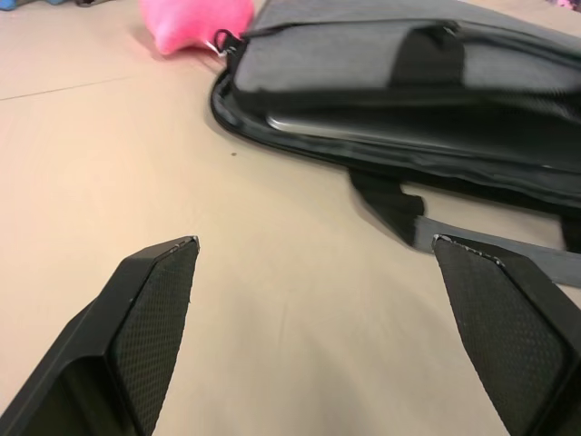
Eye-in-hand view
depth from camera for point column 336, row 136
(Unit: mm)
Maybe 217 mm.
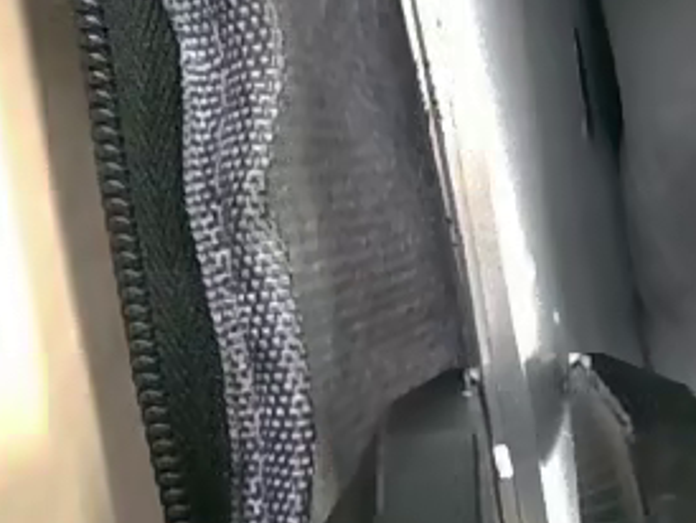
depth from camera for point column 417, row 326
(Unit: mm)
Maybe 106 mm.
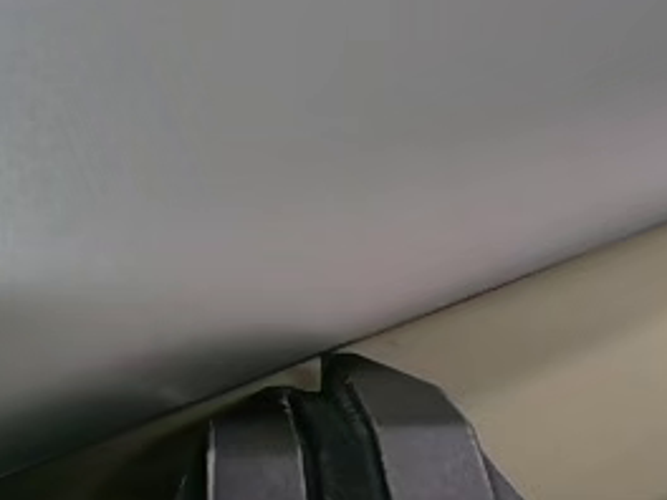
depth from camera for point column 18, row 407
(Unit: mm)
Maybe 78 mm.
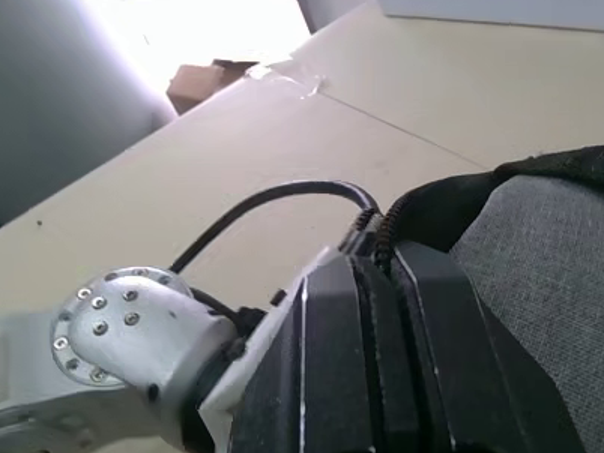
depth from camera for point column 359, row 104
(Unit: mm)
Maybe 536 mm.
